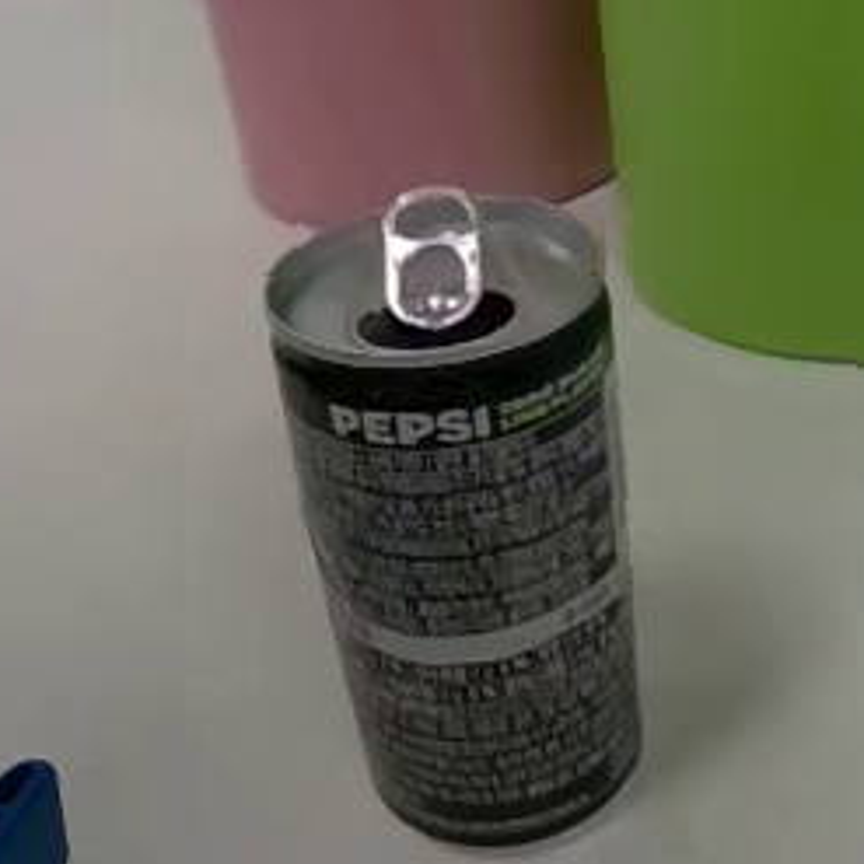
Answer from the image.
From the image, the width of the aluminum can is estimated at 5.0 cm.
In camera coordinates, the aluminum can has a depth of 20.4 cm.
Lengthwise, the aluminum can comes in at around 11.5 cm.
